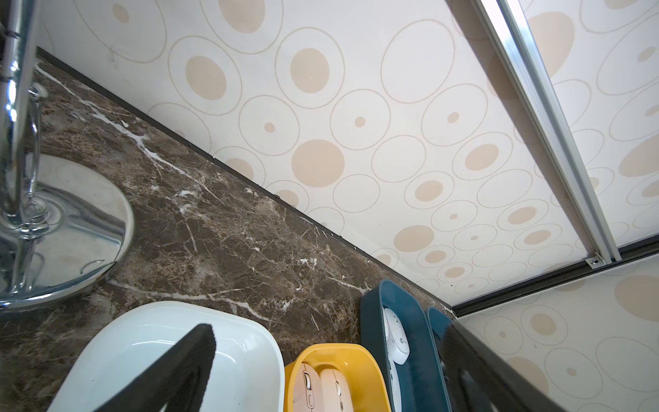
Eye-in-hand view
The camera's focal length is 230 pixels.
(1) From the wrist camera's view, if the gripper slides left, is it moving away from or toward the white mouse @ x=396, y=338?
Solution: away from
(2) To push the white mouse away from the gripper, which side of it should your hand go on, right or left, as seen from the camera?
Solution: left
